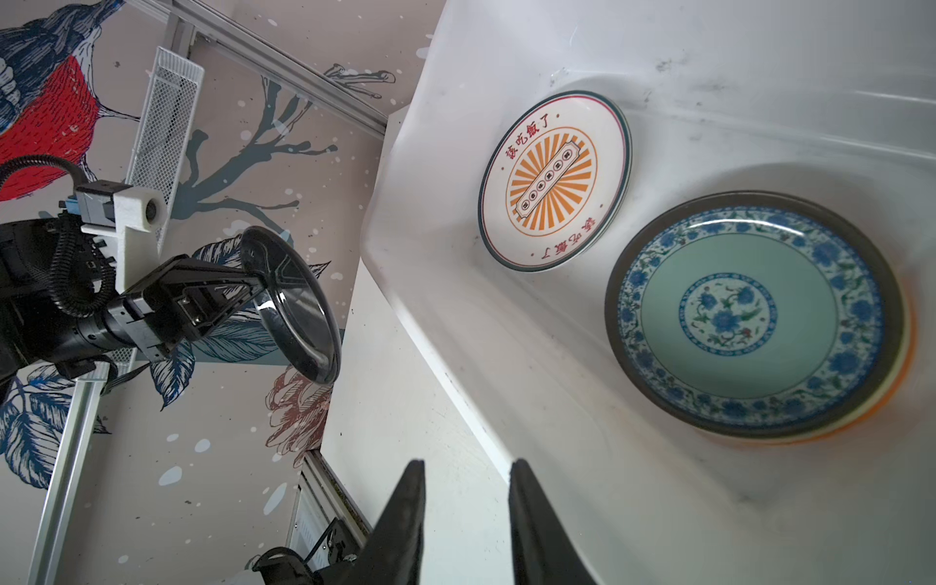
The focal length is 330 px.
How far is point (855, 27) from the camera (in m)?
0.182
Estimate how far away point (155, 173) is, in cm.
51.5
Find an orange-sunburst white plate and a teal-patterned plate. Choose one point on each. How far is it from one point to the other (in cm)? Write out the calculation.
Orange-sunburst white plate: at (554, 184), depth ≈ 34.8 cm
Teal-patterned plate: at (755, 301), depth ≈ 21.8 cm
Difference in the image plane ≈ 14.9 cm
Depth difference = 34.8 - 21.8 = 13.0 cm
Total distance = sqrt(difference in the image plane^2 + depth difference^2) = sqrt(14.9^2 + 13.0^2) = 19.8 cm
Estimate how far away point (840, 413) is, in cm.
17.9
